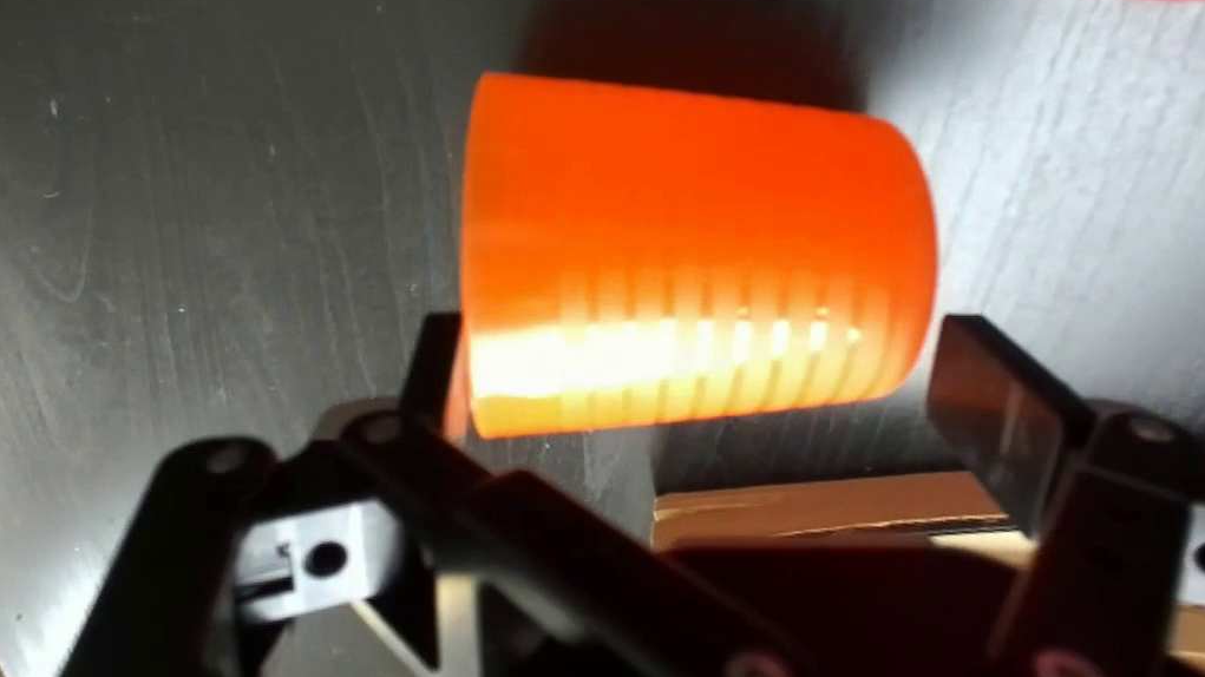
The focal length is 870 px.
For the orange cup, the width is 0.085 m.
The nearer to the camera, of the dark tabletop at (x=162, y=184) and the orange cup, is the orange cup.
